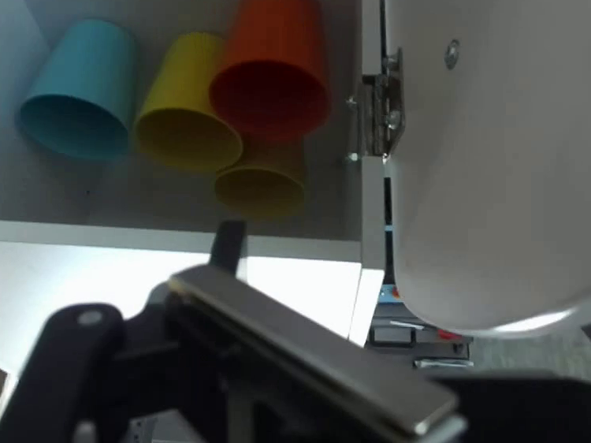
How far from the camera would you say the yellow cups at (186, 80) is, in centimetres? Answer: 39.9 cm, roughly.
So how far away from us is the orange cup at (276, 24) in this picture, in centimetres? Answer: Approximately 35.9 cm.
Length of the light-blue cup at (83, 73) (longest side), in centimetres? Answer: About 10.3 cm.
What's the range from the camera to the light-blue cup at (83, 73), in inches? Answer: The depth is 15.5 in.
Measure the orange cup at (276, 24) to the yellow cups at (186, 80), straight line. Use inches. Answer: Roughly 3.2 in.
